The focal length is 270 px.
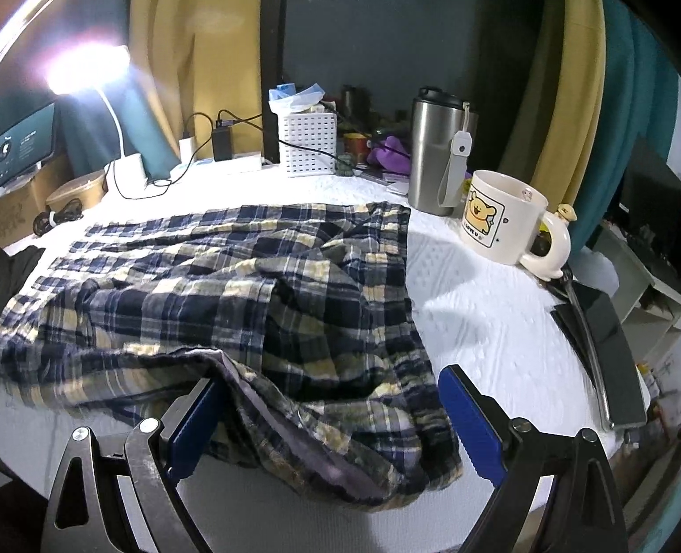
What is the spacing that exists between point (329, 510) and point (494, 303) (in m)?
0.208

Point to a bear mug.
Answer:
[502, 225]

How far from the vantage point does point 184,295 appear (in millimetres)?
138

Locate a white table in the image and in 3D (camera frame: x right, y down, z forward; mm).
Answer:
[484,326], at (116, 39, 197)

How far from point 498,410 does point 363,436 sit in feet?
0.214

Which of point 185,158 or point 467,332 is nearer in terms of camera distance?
point 467,332

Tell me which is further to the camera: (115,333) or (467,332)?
(467,332)

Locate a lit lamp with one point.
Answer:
(85, 74)

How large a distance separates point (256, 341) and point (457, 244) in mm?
249

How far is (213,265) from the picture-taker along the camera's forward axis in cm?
20.3

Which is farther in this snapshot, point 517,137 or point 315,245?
point 517,137

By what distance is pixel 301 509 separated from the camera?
0.322 ft

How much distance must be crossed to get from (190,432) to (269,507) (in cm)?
7.4

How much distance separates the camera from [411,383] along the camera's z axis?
142mm

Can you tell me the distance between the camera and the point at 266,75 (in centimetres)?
39.6

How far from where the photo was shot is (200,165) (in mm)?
452

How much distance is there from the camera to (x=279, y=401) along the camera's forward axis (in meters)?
0.099

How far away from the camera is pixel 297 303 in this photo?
6.14 inches

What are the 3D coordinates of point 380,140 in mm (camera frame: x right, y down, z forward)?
(79, -265, 481)

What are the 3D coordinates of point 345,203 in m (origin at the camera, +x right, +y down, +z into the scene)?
(0.007, -0.099, 0.362)
